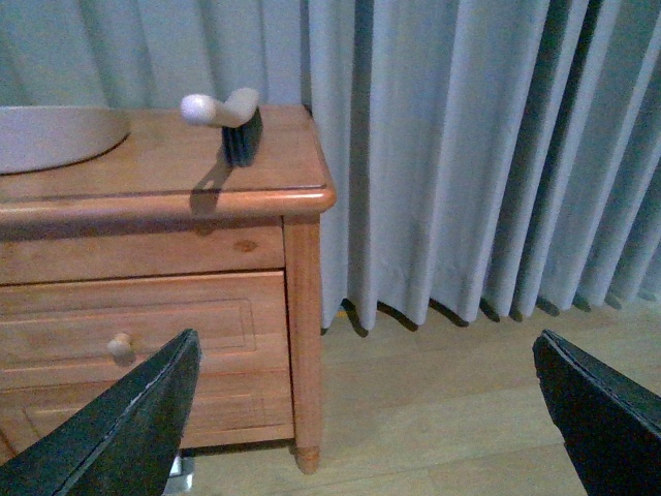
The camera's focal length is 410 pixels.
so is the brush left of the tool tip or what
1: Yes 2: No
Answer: 1: Yes
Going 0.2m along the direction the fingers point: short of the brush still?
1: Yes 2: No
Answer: 1: Yes
